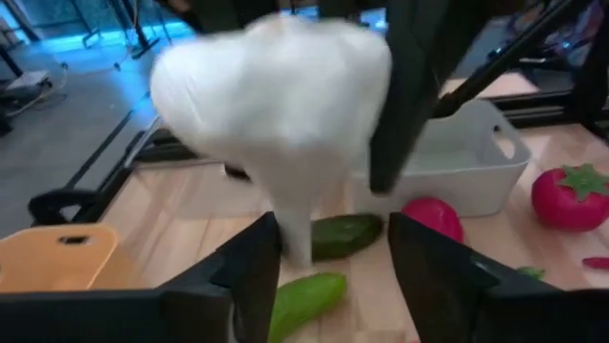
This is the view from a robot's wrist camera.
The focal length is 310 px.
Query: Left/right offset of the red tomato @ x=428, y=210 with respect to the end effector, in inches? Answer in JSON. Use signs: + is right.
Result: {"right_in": 4.2}
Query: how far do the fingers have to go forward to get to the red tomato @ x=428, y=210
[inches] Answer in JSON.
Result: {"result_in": 6.8}
